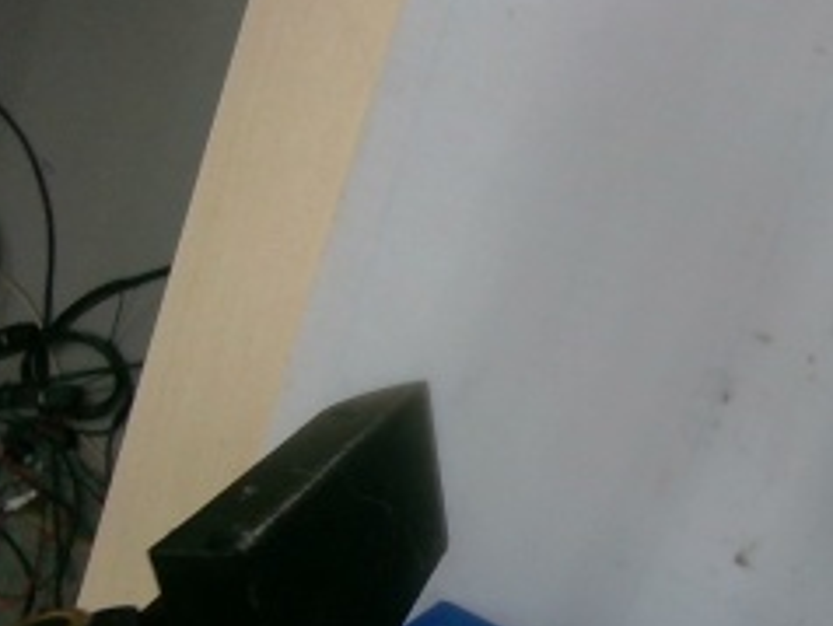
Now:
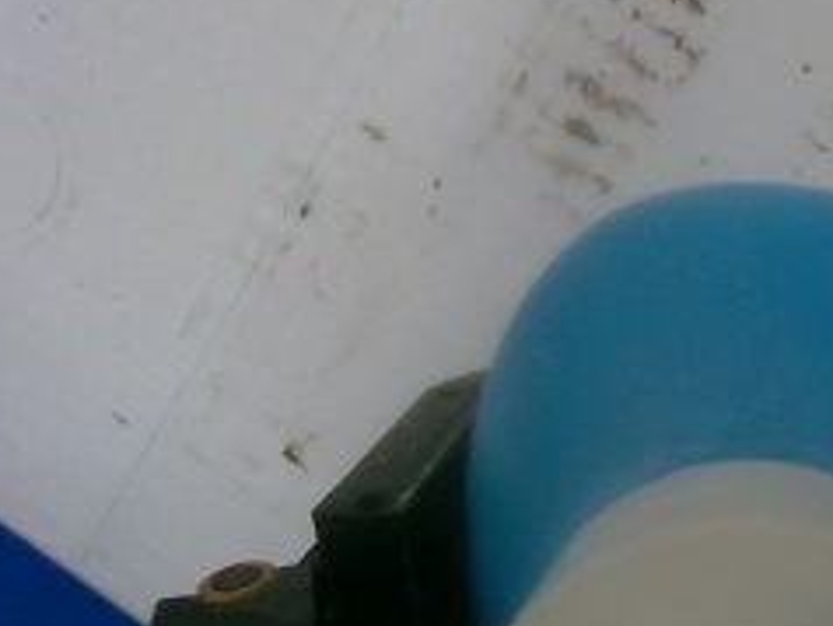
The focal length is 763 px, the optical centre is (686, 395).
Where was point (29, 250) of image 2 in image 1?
[549, 464]
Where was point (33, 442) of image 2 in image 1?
[562, 591]
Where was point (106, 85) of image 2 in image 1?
[587, 350]
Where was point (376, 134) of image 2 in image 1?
[765, 339]
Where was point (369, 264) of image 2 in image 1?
[773, 421]
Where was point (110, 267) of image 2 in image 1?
[601, 463]
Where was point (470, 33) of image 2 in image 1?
[815, 262]
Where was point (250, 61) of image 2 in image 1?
[676, 313]
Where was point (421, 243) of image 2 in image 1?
[806, 399]
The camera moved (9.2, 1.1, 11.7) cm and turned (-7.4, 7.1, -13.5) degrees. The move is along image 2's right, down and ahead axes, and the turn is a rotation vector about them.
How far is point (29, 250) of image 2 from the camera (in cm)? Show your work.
In image 1: (549, 464)
Lens distortion: small
With the camera's turn undone = (549, 464) rotated by (7.4, -7.1, 13.5) degrees = (448, 320)
Shift in x = 448 − 29 = 419 px
Pixels from centre = 448 − 686 = -238 px
Depth = (focal length × move right − pixels from centre × move ahead) / shift = (763 × 9.2 − (-238) × 11.7) / 419 = (7019.6 − (-2784.6)) / 419 = 9804.2 / 419 = 23.4 cm
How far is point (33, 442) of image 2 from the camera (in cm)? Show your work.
In image 1: (562, 591)
Lens distortion: too large to triangulate
Depth by eye ≈ 24.4 cm
